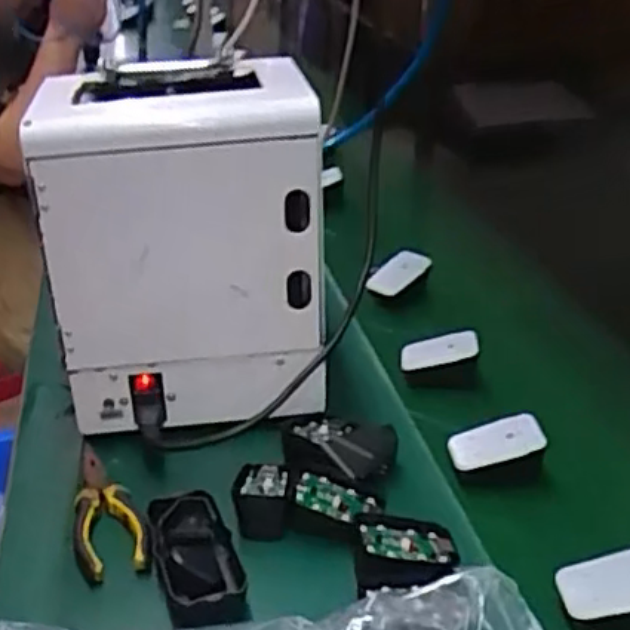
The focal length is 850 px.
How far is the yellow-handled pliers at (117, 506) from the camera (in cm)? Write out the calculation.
Edge pixels: (87, 442), (94, 587)
Actual size across the line of sight ≈ 11.1 cm
Size in pixels = √((94 - 87)² + (587 - 442)²) = 145 px
Distance = focal length · actual size / size in pixels = 850 · 11.1 / 145 = 65.1 cm
